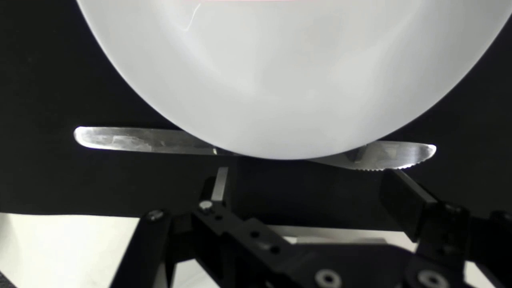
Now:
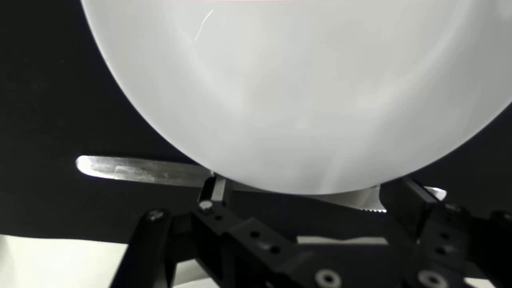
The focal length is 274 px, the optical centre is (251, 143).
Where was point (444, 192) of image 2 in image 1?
[434, 148]
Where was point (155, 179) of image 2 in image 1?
[152, 148]
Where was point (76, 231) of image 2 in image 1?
[77, 207]
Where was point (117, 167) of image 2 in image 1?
[114, 137]
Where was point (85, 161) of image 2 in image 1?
[82, 133]
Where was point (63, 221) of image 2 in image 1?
[63, 197]
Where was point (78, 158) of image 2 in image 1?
[76, 130]
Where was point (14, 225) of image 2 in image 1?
[15, 203]
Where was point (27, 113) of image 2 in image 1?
[21, 85]
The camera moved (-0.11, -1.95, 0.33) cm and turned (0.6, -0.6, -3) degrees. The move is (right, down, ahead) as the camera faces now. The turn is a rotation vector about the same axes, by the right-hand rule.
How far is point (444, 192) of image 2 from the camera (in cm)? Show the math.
In image 1: (434, 148)
Lens distortion: small
With the camera's turn undone = (434, 148) rotated by (-0.6, 0.6, 3) degrees = (438, 161)
Disparity in y = 161 − 192 = -31 px
Pixels from centre = 161 − 143 = 18 px
Depth = (focal length × move down − pixels from centre × move ahead) ÷ disparity = (274 × (-1.95) − 18 × 0.33) ÷ (-31) = (-534.3 − 5.94) ÷ (-31) = -540.24 ÷ (-31) = 17.4 cm
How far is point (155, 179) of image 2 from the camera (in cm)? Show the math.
In image 1: (152, 148)
Lens distortion: small
With the camera's turn undone = (152, 148) rotated by (-0.6, 0.6, 3) degrees = (155, 146)
Disparity in y = 146 − 179 = -33 px
Pixels from centre = 146 − 143 = 3 px
Depth = (focal length × move down − pixels from centre × move ahead) ÷ disparity = (274 × (-1.95) − 3 × 0.33) ÷ (-33) = (-534.3 − 0.99) ÷ (-33) = -535.29 ÷ (-33) = 16.2 cm
